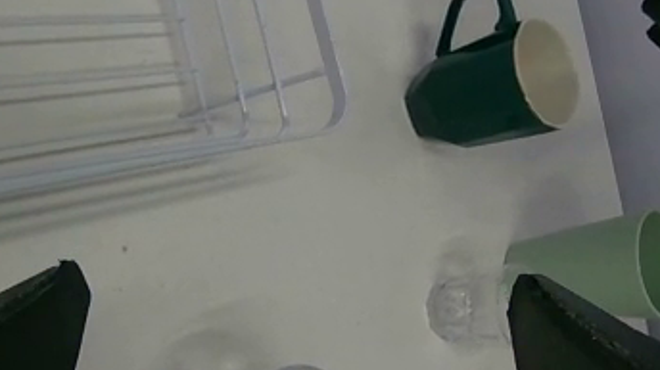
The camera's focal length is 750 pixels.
If objects in the photo were listed from top to bottom, which of the mug at <492, 85> or the small tumbler at <469, 307> would come later?
1. the mug
2. the small tumbler
2
Turning the camera which way, left or right, would succeed in moving the small tumbler at <469, 307> toward the centre of the frame?
1. left
2. right
2
